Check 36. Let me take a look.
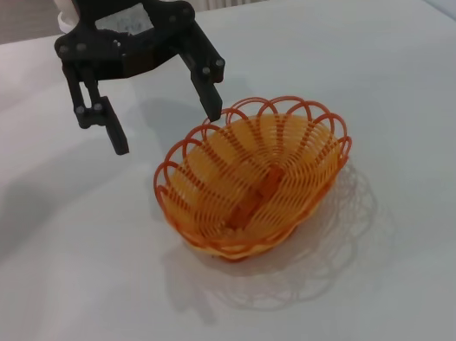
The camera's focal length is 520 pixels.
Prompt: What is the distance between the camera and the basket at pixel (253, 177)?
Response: About 415 mm.

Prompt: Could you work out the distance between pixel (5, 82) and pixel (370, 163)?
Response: Straight line: 422 mm.

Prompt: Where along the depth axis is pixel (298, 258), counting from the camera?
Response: It's 358 mm away.

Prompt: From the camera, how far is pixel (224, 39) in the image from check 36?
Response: About 654 mm from the camera.

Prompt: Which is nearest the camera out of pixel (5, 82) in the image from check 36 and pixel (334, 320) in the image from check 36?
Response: Pixel (334, 320) in the image from check 36 is closer.

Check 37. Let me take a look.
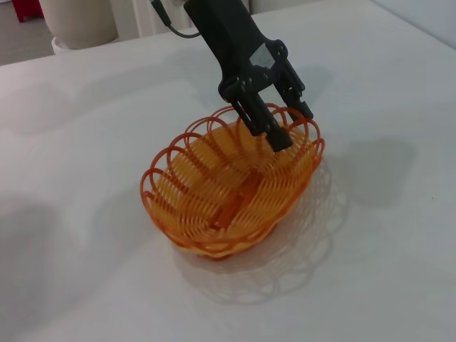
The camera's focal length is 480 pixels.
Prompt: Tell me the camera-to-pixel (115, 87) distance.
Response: I'd estimate 600 mm.

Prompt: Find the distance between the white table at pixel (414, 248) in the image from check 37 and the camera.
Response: 345 mm from the camera.

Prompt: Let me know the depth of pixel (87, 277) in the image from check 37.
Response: Roughly 355 mm.

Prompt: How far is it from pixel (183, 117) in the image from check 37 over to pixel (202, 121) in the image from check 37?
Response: Roughly 45 mm.

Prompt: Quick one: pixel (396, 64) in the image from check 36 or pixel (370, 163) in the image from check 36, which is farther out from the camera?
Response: Pixel (396, 64) in the image from check 36 is the farther one.

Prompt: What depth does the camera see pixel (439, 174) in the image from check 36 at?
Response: 413 mm from the camera.

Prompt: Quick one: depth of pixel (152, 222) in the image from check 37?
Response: About 396 mm from the camera.

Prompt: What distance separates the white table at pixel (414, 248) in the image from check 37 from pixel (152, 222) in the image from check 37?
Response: ~200 mm

